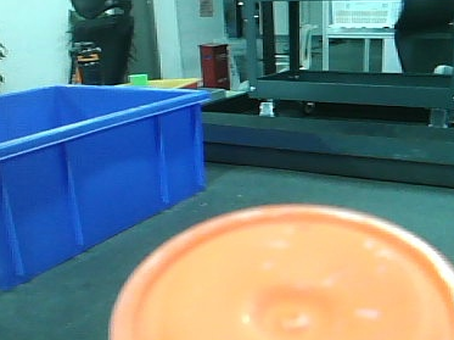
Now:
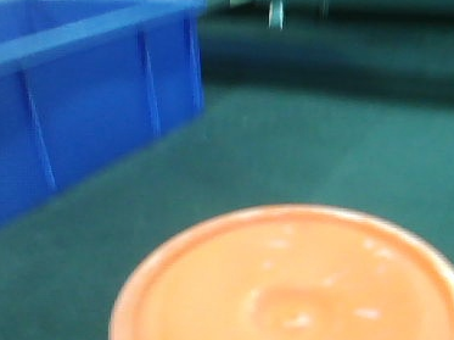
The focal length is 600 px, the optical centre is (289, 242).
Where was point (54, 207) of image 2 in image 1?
[81, 259]
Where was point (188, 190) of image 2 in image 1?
hidden
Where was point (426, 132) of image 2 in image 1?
[392, 202]
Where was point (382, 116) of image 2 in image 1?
[356, 190]
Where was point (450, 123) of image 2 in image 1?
[413, 196]
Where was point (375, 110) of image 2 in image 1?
[350, 185]
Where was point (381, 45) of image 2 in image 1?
[355, 133]
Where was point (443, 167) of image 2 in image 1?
hidden
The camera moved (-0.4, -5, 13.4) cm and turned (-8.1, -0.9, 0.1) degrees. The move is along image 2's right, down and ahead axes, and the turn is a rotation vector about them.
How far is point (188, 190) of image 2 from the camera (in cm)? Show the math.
Same point in image 1: hidden, so can't triangulate
Depth ≈ 68.1 cm
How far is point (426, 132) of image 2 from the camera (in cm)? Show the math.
Same point in image 1: (392, 202)
Lens distortion: small
Without the rotation = (392, 202) rotated by (8.1, 0.9, -0.1) degrees = (404, 115)
Parallax in x = 404 − 426 = -22 px
Pixels from centre = 404 − 289 = 115 px
Depth = (focal length × move right − pixels from centre × move ahead) ÷ parallax = (600 × (-0.4) − 115 × 13.4) ÷ (-22) = (-240 − 1541) ÷ (-22) = -1781 ÷ (-22) = 81.0 cm
